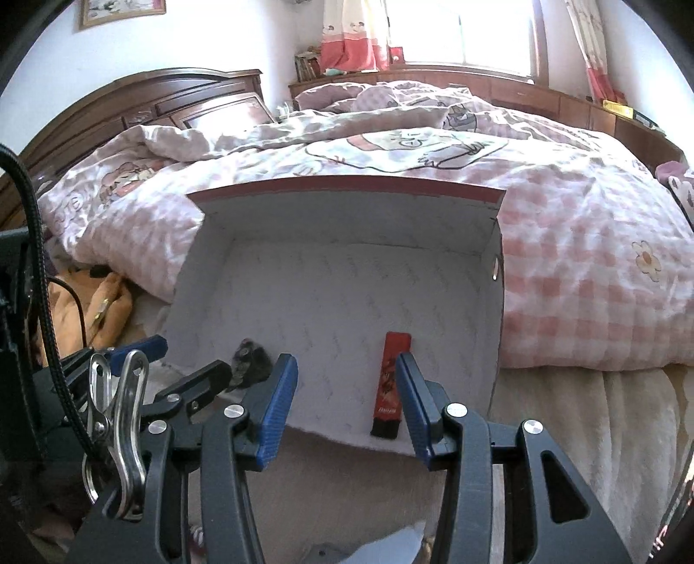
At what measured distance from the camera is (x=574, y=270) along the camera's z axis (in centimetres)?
17.0

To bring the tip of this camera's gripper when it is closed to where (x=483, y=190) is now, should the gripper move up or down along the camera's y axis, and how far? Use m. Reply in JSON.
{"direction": "up", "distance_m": 0.098}

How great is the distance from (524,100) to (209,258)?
2.349 metres

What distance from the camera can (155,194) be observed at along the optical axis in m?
0.371

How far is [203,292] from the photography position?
26.2 cm

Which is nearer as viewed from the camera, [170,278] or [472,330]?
[472,330]

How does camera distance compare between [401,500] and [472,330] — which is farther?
[472,330]

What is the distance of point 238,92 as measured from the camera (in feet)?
4.232

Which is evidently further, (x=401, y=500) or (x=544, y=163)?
(x=544, y=163)

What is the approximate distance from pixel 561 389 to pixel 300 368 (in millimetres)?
235

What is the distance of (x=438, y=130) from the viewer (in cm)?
33.8

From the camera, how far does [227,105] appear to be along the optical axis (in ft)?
3.946

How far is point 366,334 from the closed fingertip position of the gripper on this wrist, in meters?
0.087

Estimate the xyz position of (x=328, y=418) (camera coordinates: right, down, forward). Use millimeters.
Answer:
(-15, 101, 195)

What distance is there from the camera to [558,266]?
179 millimetres

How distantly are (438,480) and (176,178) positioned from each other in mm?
596

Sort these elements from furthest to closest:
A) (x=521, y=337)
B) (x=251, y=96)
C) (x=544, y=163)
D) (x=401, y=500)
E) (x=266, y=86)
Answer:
(x=266, y=86) → (x=251, y=96) → (x=544, y=163) → (x=521, y=337) → (x=401, y=500)

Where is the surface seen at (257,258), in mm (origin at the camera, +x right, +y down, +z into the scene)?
(-96, -36, 275)

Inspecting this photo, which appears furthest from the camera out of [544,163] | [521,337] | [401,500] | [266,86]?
[266,86]

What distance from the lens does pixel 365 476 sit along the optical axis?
160 mm

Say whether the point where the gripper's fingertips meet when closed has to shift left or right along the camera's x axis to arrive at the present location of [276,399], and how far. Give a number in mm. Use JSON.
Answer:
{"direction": "left", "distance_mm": 26}

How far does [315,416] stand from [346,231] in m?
0.161

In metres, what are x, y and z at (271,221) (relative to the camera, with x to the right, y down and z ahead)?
(-0.072, -0.068, 0.244)

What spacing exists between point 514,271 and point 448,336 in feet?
0.274

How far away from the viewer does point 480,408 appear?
0.454 feet

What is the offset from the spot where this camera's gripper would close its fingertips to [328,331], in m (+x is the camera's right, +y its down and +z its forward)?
(-0.017, -0.003, 0.095)

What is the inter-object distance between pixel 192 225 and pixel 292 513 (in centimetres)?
35.5
